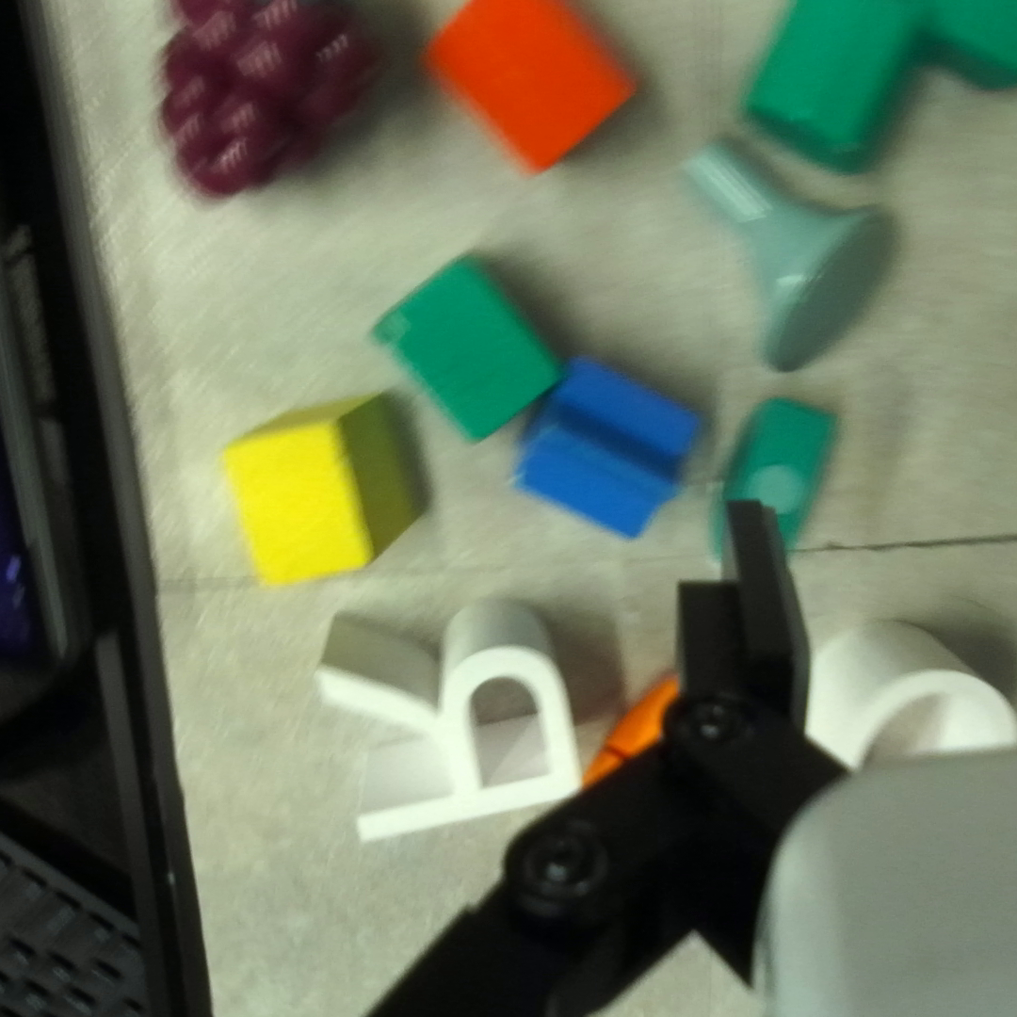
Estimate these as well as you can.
1. Is the blue block @ <607, 443> more than 3 inches wide, edge to edge? True or false?
False.
2. distance camera the blue block @ <607, 443>
~10.7 inches.
